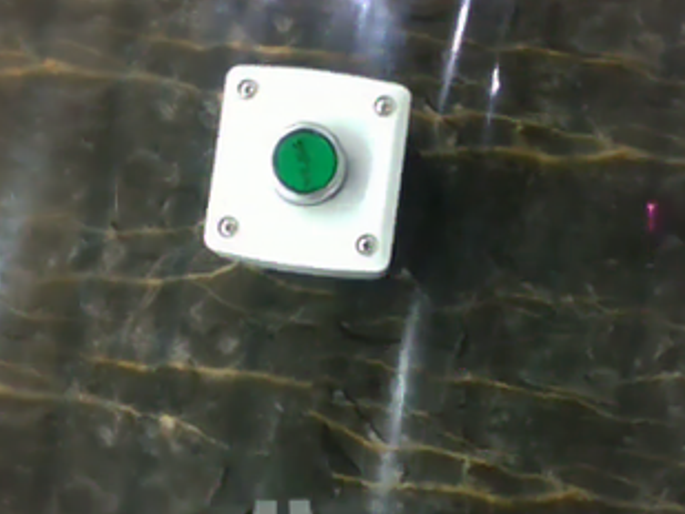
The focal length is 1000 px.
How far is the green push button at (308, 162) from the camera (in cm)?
36.0
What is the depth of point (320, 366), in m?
0.43
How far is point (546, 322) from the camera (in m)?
0.43
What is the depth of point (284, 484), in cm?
42.8
